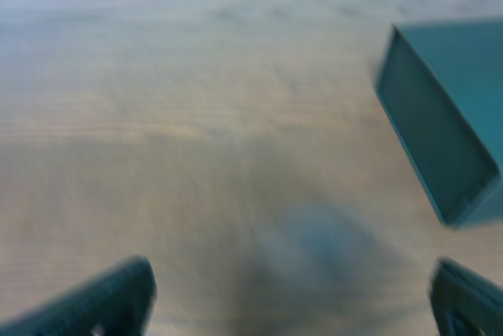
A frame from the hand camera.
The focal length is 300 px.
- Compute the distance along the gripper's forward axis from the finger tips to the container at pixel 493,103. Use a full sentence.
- Only counting the approach direction, the container at pixel 493,103 is forward of the fingertip plane by 15 centimetres.
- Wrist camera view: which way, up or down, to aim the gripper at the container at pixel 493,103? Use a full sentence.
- For the jaws to point directly at the container at pixel 493,103, the camera frame direction is up.
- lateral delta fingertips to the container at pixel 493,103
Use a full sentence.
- The left/right displacement of the container at pixel 493,103 relative to the tool tip is 15 centimetres to the right.
